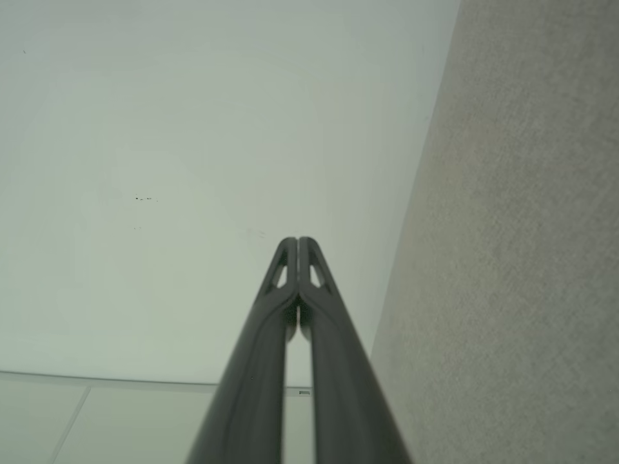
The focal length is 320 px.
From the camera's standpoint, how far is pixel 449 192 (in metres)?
0.30

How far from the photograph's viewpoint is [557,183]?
17.3 cm

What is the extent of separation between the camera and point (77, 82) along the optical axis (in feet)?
1.72

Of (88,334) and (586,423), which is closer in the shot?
(586,423)

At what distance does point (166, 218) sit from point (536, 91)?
2.238ft

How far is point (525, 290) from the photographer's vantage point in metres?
0.20

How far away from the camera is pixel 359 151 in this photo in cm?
59.4

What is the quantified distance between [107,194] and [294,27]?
51.3 centimetres

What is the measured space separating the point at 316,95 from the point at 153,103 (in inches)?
11.50

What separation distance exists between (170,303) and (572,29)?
91.9 centimetres

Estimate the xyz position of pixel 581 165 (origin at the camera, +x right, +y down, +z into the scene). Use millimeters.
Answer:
(137, -33, 158)

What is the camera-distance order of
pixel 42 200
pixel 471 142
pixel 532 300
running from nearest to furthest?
pixel 532 300, pixel 471 142, pixel 42 200

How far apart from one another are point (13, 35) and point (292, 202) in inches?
22.20

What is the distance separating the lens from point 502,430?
0.22 meters

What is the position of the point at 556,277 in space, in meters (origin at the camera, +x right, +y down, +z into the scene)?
(0.135, 0.025, 0.174)

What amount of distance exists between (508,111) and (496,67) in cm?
4.1

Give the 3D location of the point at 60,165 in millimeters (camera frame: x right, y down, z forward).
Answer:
(-516, -138, 618)

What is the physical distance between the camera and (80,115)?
0.56 meters

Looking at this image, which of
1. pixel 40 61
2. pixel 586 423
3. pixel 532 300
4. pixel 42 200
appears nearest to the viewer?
pixel 586 423

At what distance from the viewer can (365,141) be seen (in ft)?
1.91

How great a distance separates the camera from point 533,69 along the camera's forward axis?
0.624 feet

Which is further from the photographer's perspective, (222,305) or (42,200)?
(222,305)

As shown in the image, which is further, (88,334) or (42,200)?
(88,334)
